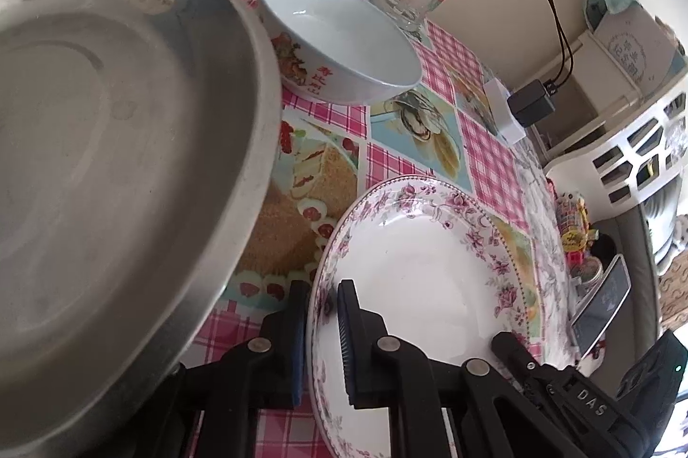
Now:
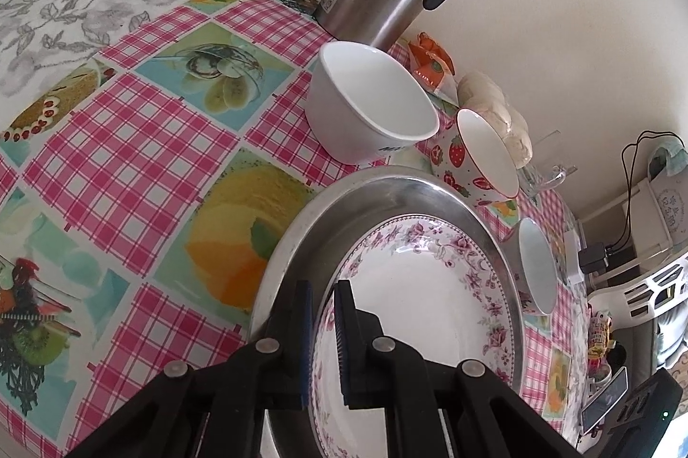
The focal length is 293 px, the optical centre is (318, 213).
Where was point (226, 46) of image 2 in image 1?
out of view
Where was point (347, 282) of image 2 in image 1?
moved
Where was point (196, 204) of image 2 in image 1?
out of view
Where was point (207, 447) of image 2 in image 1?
on the gripper
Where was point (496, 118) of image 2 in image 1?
out of view
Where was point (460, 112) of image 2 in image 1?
out of view
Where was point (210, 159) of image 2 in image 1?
out of view
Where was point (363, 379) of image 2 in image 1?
on the gripper
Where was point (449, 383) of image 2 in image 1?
on the gripper
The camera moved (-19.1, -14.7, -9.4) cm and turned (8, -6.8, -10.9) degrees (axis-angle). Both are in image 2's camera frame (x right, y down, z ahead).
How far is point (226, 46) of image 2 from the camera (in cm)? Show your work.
Match in image 1: out of view, so can't triangulate
Depth by eye ≈ 24.9 cm
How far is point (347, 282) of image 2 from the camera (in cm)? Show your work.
Match in image 1: it moved, so can't triangulate
Depth by eye ≈ 11.6 cm
